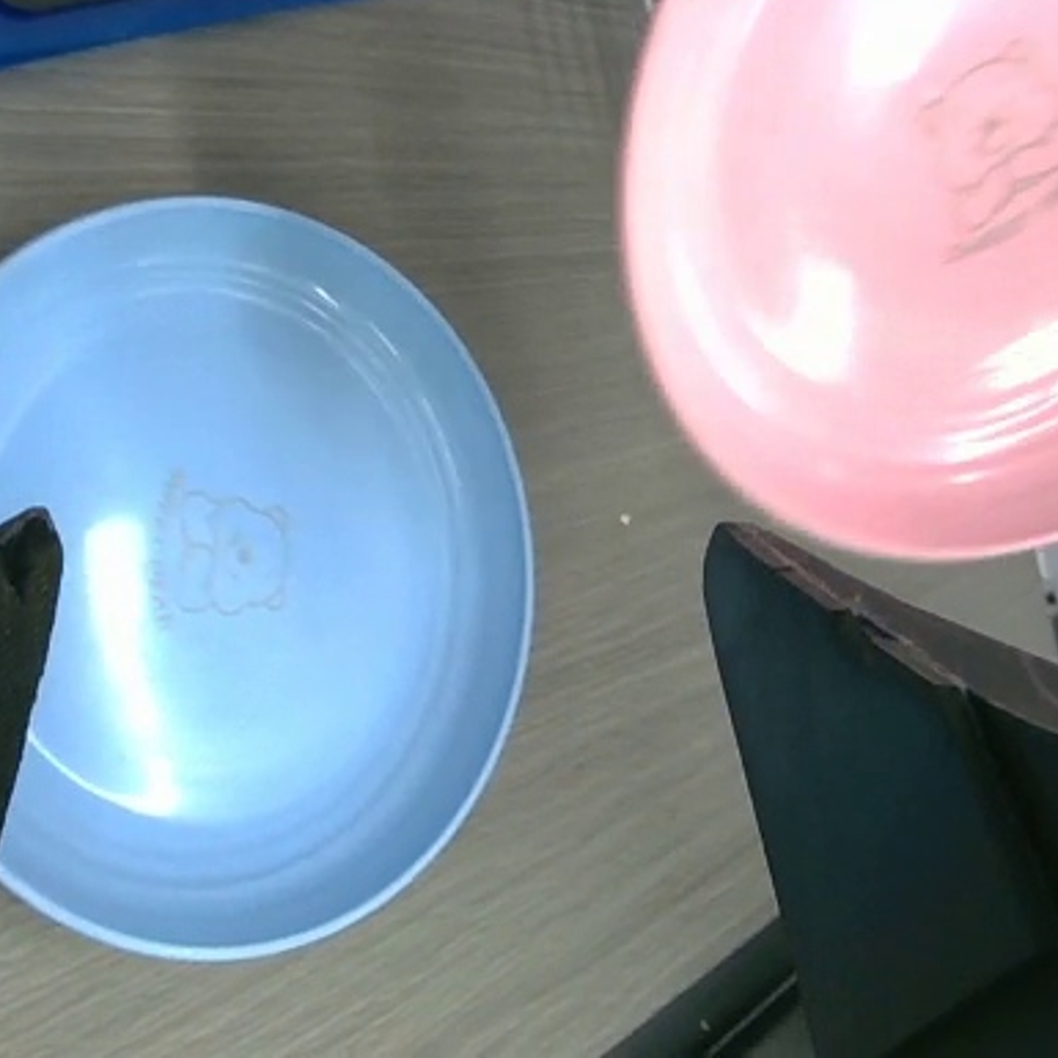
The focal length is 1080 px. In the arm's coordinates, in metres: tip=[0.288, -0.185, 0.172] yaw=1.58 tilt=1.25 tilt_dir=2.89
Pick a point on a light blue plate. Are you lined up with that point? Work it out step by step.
Light blue plate: pixel (193, 564)
Spot straight below the gripper: (3, 615)
Offset right in the picture ≈ 0.046 m
Offset up in the picture ≈ 0.016 m
Picture right, in the arm's axes = (cos(yaw), sin(yaw)) = (cos(1.58), sin(1.58)) = (-0.009, 1.000)
Picture up, in the arm's axes = (-sin(yaw), cos(yaw)) = (-1.000, -0.009)
Move = offset right × picture right + offset up × picture up = 0.046 × (-0.009, 1.000) + 0.016 × (-1.000, -0.009) = (-0.016, 0.046) m
New position = tip + move = (0.288, -0.185) + (-0.016, 0.046) = (0.272, -0.139) m
Length of the move = √((-0.016)² + 0.046²) = 0.049 m
Lined up (within 0.02 m)? 0.049 ≥ 0.02, so no
